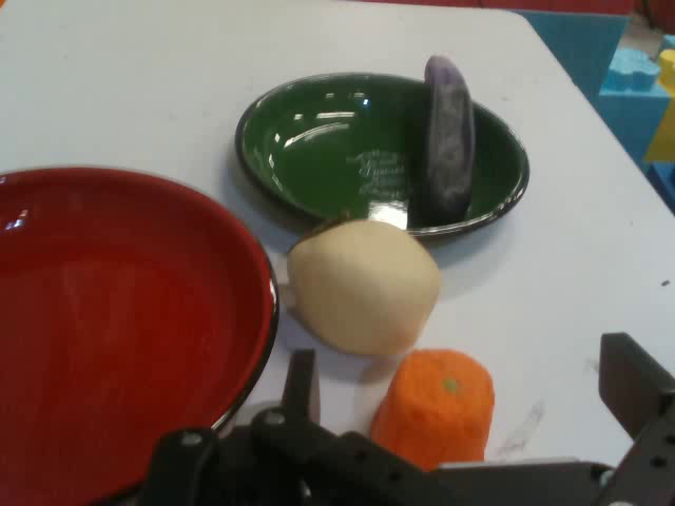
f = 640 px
From the viewpoint, the purple eggplant @ x=449, y=137 is farther than the empty red plate @ x=116, y=305 by approximately 95 mm.
The green plate @ x=316, y=143 is at a depth of 529 mm.
The green plate @ x=316, y=143 and the spot at x=26, y=116 sit about 234 mm from each other.
The range from the camera to the spot at x=274, y=121 is 524 mm.
From where the picture was taken, the spot at x=26, y=116 is about 519 mm away.
From where the picture was taken, the spot at x=161, y=416 is about 325 mm away.
Measured in 3D, the distance from the purple eggplant @ x=449, y=137 to the empty red plate @ x=116, y=305 is 260 mm.
The spot at x=161, y=416 and the spot at x=516, y=410 sit about 190 mm from each other.
